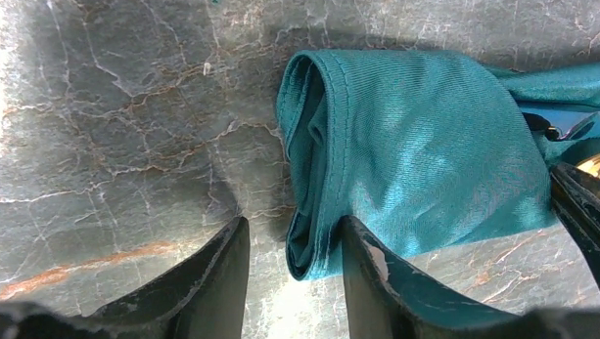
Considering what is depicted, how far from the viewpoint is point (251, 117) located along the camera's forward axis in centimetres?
13.3

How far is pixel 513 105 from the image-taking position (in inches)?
5.82

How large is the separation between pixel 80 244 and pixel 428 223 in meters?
0.12

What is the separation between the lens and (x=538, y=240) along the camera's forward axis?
251 millimetres

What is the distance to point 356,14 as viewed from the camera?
0.13 metres

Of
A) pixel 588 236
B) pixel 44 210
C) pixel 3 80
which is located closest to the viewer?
pixel 3 80

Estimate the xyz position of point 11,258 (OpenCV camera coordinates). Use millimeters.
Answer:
(-86, 27, 125)

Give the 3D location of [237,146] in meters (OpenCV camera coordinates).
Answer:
(-0.020, -0.008, 0.136)

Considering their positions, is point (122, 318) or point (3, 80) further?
point (3, 80)

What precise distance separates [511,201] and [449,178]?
0.133 ft

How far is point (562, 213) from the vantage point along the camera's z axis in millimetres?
180

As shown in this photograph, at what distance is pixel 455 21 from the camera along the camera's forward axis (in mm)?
146

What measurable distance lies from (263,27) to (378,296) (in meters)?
0.08

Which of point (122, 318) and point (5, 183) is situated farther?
point (5, 183)

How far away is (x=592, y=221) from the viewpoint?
16.3 centimetres

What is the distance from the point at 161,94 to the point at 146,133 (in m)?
0.01

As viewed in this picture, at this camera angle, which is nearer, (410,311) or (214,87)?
(410,311)

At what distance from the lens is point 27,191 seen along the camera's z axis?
0.12m

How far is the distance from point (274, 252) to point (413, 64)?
8.8 centimetres

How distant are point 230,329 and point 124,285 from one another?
60 mm

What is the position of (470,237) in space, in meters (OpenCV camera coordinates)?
(0.073, 0.029, 0.180)

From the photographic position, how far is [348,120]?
0.391 ft

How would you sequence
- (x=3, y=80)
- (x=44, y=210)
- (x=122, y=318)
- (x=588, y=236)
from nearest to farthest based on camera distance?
(x=122, y=318) < (x=3, y=80) < (x=44, y=210) < (x=588, y=236)
